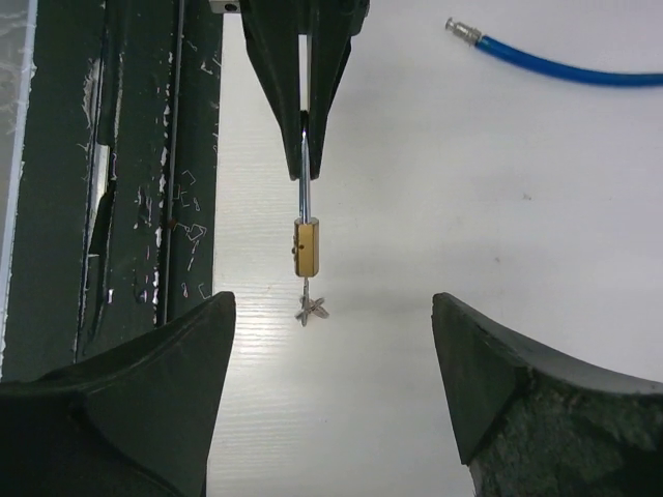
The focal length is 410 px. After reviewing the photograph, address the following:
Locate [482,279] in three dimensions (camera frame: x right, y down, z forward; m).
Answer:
(0.122, 0.022, 0.337)

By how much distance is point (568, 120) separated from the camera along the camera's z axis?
1.174ft

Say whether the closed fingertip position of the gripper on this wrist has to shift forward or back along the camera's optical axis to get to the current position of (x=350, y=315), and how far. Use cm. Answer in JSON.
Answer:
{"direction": "forward", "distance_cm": 18.1}

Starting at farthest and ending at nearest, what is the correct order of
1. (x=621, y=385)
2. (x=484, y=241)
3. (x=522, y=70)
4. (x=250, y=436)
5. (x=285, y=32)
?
(x=522, y=70)
(x=484, y=241)
(x=250, y=436)
(x=285, y=32)
(x=621, y=385)

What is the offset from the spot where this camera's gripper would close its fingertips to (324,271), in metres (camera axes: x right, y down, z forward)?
(-0.008, -0.003, 0.186)

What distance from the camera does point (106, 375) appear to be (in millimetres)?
75

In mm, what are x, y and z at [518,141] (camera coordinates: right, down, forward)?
(161, -98, 354)

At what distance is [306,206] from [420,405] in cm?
20.5

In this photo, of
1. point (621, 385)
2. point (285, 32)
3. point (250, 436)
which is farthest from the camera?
point (250, 436)

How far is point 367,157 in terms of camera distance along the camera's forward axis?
34.9 cm

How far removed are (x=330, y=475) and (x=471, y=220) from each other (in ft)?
0.774

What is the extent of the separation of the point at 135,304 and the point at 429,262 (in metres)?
0.243

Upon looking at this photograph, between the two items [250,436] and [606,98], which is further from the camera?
[606,98]

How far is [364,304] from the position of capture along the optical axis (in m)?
0.332

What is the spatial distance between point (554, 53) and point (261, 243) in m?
0.316

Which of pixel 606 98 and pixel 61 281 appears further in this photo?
pixel 606 98

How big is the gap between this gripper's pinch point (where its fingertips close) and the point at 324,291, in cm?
18.4

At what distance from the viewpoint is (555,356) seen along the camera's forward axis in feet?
0.288

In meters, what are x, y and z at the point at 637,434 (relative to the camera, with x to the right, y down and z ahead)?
(0.039, 0.023, 0.052)

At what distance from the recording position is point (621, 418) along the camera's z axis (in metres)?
0.051

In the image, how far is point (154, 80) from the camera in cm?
35.4

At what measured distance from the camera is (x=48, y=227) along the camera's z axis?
0.331 m

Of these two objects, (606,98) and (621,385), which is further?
(606,98)

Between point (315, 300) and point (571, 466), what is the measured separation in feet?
0.894

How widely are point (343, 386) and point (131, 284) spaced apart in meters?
0.191

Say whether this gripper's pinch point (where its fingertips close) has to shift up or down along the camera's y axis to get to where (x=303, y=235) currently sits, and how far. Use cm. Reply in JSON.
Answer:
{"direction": "up", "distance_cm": 2.7}

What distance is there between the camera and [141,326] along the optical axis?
1.064 ft
